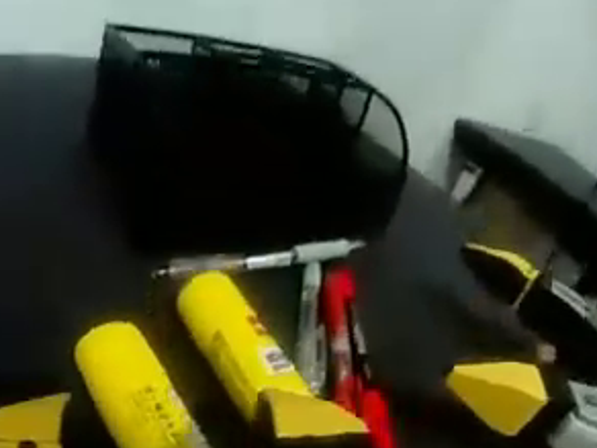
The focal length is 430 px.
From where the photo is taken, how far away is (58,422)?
80mm

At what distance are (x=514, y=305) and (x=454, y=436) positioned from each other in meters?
0.09

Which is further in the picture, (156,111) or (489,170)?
(489,170)

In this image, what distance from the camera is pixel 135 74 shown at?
22.6 centimetres

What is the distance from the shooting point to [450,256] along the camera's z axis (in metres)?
0.38

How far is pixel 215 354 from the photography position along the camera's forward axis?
0.574 feet

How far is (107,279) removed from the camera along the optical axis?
0.670ft

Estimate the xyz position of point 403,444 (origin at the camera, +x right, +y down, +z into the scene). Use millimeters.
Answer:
(59, 107, 192)

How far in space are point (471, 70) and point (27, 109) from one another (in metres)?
1.01

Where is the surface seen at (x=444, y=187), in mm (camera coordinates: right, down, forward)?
(444, -102, 1245)

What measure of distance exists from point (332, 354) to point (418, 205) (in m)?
0.27

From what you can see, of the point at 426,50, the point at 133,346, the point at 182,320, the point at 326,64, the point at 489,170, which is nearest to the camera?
the point at 133,346

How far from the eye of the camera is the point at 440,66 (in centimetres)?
91.6

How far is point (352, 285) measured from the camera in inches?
10.88

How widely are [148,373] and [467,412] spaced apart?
186mm

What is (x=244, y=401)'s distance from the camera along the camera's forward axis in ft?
0.53

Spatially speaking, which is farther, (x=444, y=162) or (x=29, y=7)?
(x=444, y=162)
